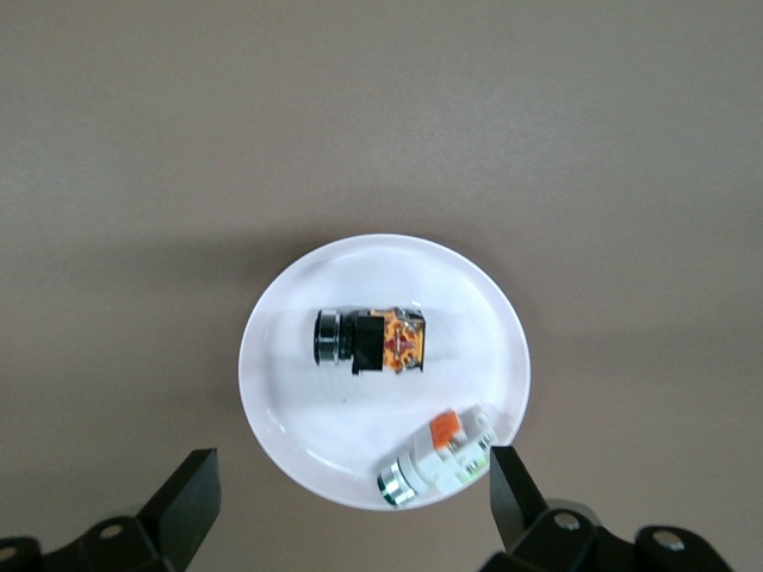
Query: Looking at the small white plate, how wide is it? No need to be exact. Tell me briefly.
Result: Around 0.19 meters, I'd say.
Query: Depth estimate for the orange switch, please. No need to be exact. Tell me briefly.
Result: 0.27 meters.
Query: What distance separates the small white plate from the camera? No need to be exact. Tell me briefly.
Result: Estimated at 0.31 meters.
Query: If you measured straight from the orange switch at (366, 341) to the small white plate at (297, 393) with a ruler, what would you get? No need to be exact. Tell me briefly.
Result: Close to 0.07 meters.
